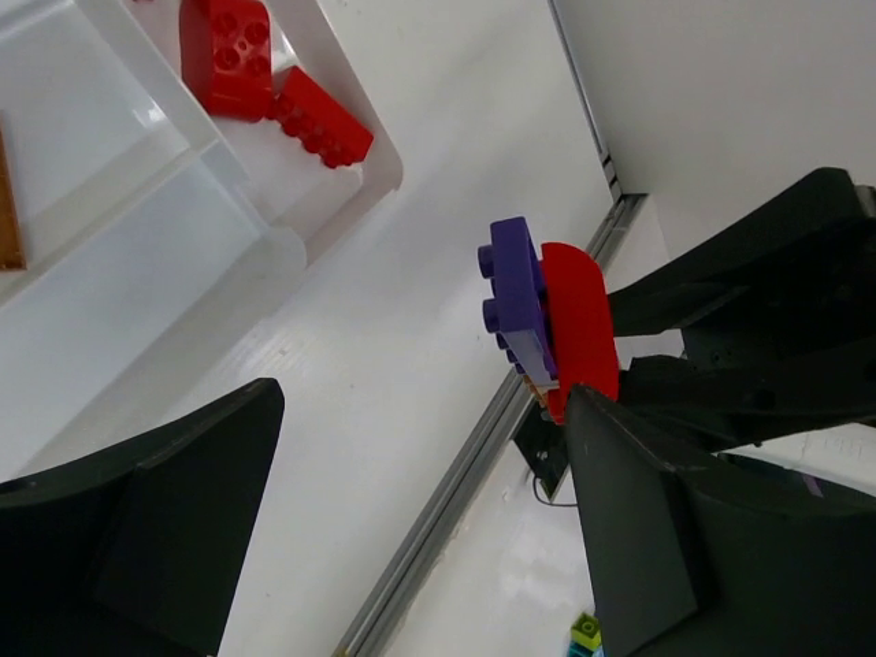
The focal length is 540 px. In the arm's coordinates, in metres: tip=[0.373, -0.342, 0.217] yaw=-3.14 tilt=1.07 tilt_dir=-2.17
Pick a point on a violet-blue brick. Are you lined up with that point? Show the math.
Violet-blue brick: at (519, 308)
Spot straight below the gripper: (161, 344)
Gap right in the image ≈ 0.009 m
Gap up in the image ≈ 0.024 m
Image right, in the arm's axes = (cos(yaw), sin(yaw)) = (cos(-3.14), sin(-3.14)) = (-1.000, -0.002)
Image up, in the arm's axes = (-sin(yaw), cos(yaw)) = (0.002, -1.000)
Move = gap right * image right + gap up * image up = 0.009 * (-1.000, -0.002) + 0.024 * (0.002, -1.000) = (-0.009, -0.024) m
Goal = tip + move = (0.373, -0.342) + (-0.009, -0.024) = (0.364, -0.366) m
Distance to move = sqrt((-0.009)^2 + (-0.024)^2) = 0.026 m
Lined up (within 0.02 m)? 0.026 >= 0.02, so no
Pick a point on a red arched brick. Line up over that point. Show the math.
Red arched brick: at (582, 322)
Spot straight below the gripper: (161, 344)
Gap right in the image ≈ 0.059 m
Gap up in the image ≈ 0.019 m
Image right, in the arm's axes = (cos(yaw), sin(yaw)) = (cos(-3.14), sin(-3.14)) = (-1.000, -0.002)
Image up, in the arm's axes = (-sin(yaw), cos(yaw)) = (0.002, -1.000)
Move = gap right * image right + gap up * image up = 0.059 * (-1.000, -0.002) + 0.019 * (0.002, -1.000) = (-0.059, -0.019) m
Goal = tip + move = (0.373, -0.342) + (-0.059, -0.019) = (0.314, -0.361) m
Distance to move = sqrt((-0.059)^2 + (-0.019)^2) = 0.062 m
Lined up before the move (within 0.02 m)? 0.062 >= 0.02, so no
